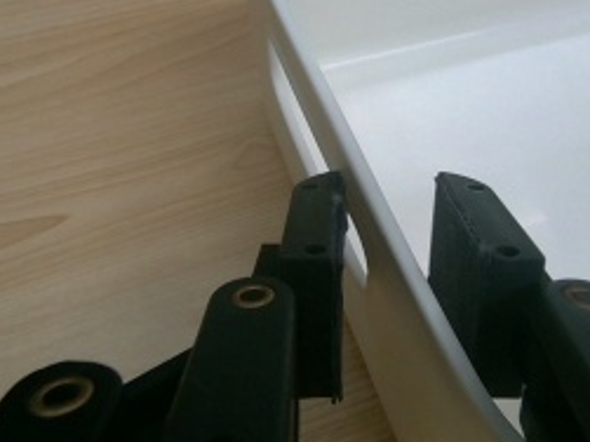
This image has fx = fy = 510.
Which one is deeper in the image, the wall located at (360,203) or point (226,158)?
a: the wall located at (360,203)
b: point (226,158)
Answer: b
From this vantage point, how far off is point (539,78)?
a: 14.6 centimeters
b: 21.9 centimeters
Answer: b
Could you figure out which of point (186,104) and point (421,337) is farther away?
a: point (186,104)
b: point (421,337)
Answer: a
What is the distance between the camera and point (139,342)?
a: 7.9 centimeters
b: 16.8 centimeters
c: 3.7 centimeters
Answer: b
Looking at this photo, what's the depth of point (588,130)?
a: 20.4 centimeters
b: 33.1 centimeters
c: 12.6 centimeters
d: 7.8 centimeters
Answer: a
